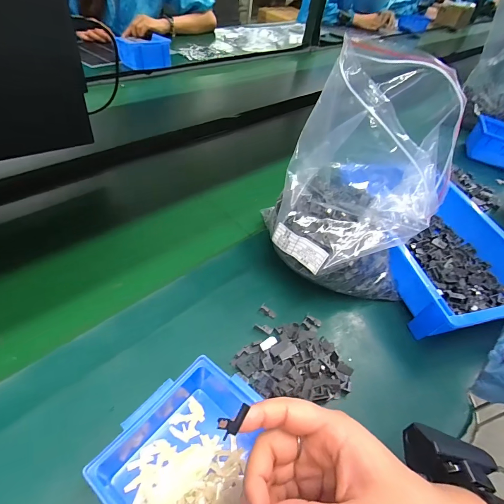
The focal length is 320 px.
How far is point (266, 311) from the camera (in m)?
0.40
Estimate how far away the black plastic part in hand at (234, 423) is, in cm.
19.4
